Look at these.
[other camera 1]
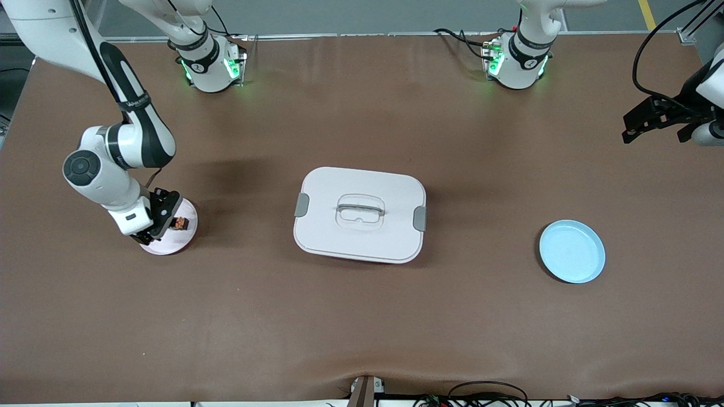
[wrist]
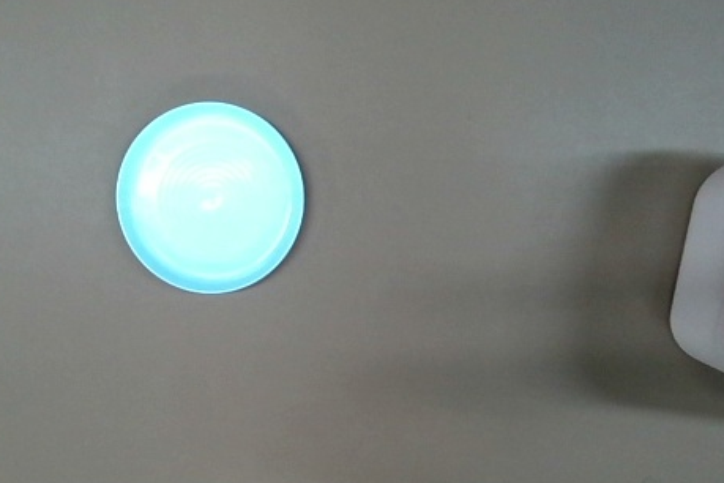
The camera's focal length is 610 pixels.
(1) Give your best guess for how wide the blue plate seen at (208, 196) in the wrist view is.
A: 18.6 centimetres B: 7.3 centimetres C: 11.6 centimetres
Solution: A: 18.6 centimetres
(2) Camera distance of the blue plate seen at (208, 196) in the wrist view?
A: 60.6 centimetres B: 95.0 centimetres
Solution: A: 60.6 centimetres
